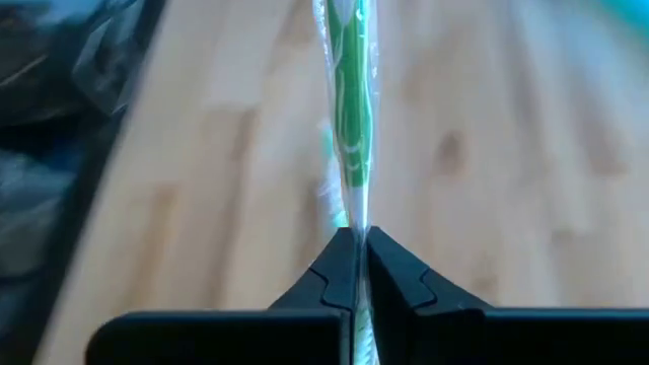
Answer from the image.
Of the two, point x=622, y=164 and point x=117, y=339, the farther is point x=622, y=164.
Of the two, point x=6, y=244 and point x=401, y=288, the farther is point x=6, y=244.
Seen from the camera, point x=194, y=208 lies at a depth of 0.22 m.
Point x=539, y=213 sits 0.25 m from the camera.
The camera is separated from point x=170, y=141 by 0.24 m.
A string stretched from point x=622, y=164 to point x=539, y=213 would measure 0.10 m.
From point x=6, y=244 to point x=194, y=208 it is 0.11 m.
Going straight from point x=170, y=141 to point x=401, y=288 covers 0.22 m.
